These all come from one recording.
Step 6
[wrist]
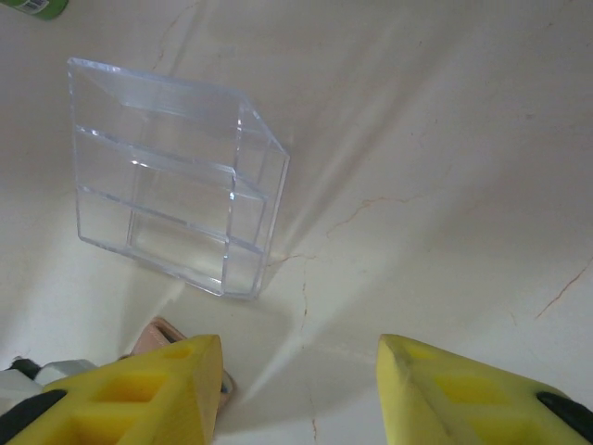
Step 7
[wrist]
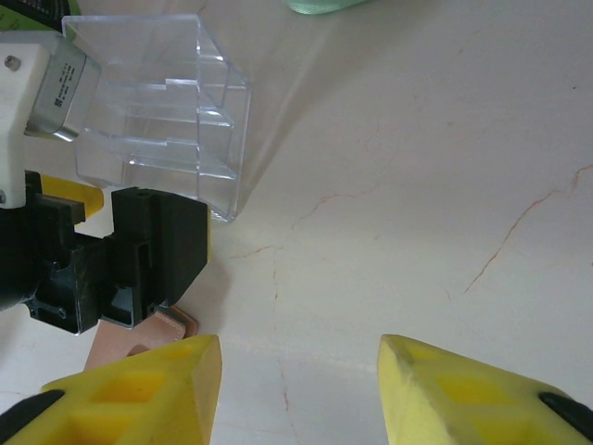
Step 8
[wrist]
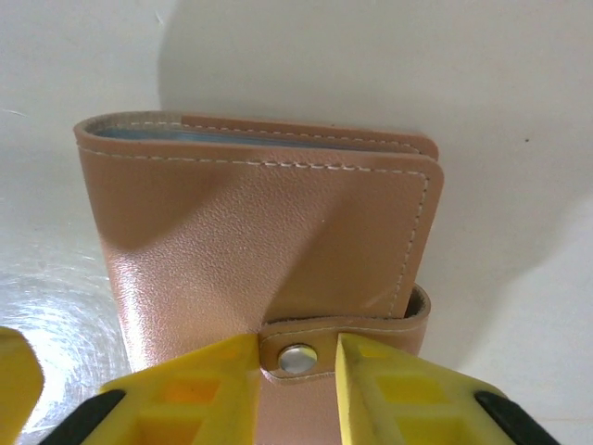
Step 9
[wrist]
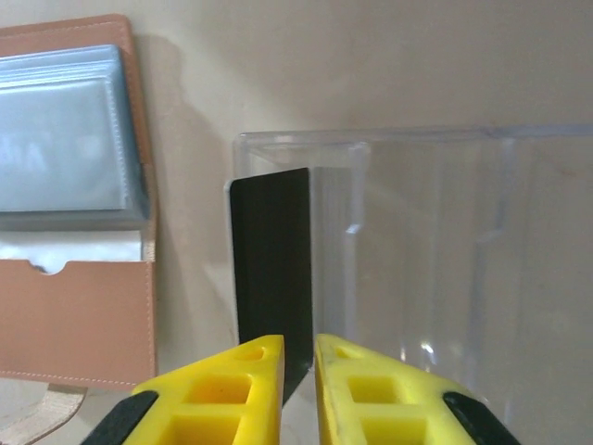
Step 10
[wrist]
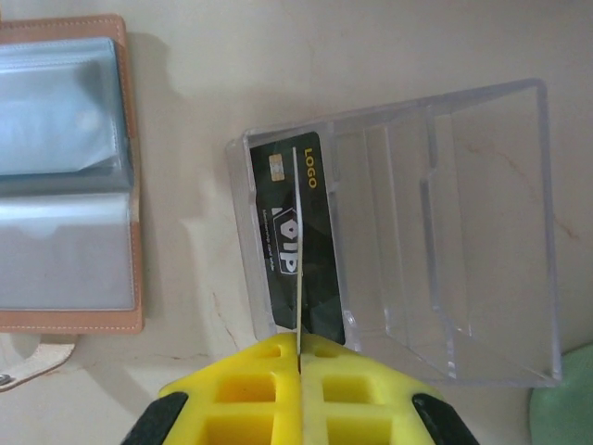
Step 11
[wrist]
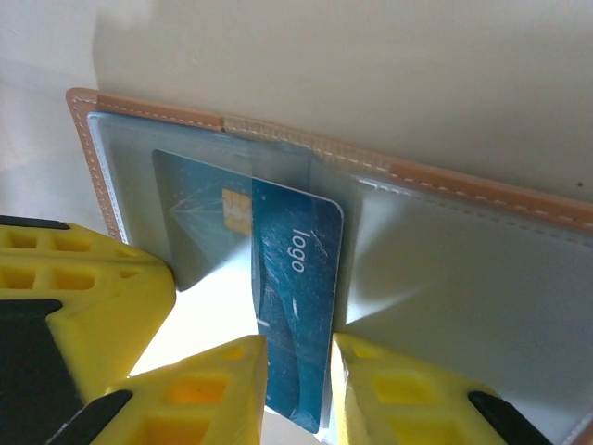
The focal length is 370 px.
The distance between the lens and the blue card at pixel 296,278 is nine centimetres.
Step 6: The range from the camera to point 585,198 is seventeen centimetres.
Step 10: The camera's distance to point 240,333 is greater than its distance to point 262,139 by five centimetres.
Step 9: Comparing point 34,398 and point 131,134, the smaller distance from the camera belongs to point 131,134.
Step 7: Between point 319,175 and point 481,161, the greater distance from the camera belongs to point 319,175.
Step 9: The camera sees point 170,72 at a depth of fifteen centimetres.
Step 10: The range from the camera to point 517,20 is sixteen centimetres.
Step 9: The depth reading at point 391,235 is fifteen centimetres.
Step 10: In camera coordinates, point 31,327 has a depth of nineteen centimetres.
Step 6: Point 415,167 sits nineteen centimetres from the camera.
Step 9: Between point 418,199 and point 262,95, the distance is seven centimetres.
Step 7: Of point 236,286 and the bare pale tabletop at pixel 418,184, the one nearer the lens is the bare pale tabletop at pixel 418,184.
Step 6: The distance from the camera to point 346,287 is twenty-one centimetres.
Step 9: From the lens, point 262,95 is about fifteen centimetres away.
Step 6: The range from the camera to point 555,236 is seventeen centimetres.
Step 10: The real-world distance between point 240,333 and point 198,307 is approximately three centimetres.
